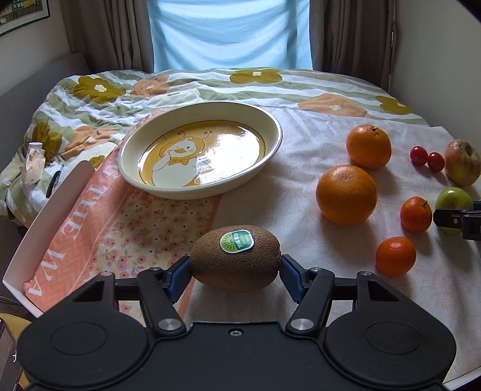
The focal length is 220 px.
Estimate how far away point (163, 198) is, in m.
0.21
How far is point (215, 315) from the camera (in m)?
0.15
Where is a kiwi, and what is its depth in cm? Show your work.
Pixel: (246, 270)
Edge pixels: (190, 258), (279, 258)
Size in the image = 279 − 190 = 89 px
True size ≈ 5.5 cm
Depth = focal length × true size / size in the image = 220 × 5.5 / 89 = 13.6 cm
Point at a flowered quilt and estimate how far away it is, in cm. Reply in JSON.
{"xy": [84, 117], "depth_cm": 80.6}
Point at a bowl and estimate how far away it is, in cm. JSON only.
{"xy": [196, 151], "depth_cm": 27.4}
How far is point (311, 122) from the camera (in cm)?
31.4
